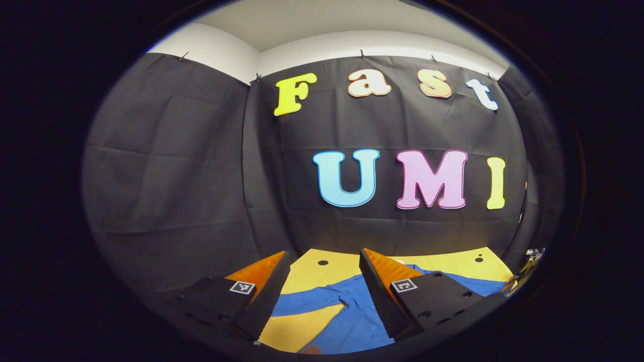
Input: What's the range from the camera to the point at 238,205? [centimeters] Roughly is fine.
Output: 92 cm
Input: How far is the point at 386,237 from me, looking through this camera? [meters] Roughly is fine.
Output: 0.74 m
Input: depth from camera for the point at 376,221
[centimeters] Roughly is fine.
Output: 76 cm
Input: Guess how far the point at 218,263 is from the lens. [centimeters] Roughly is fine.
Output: 67 cm
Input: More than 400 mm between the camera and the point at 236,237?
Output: yes
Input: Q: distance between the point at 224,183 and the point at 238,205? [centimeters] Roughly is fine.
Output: 19 cm
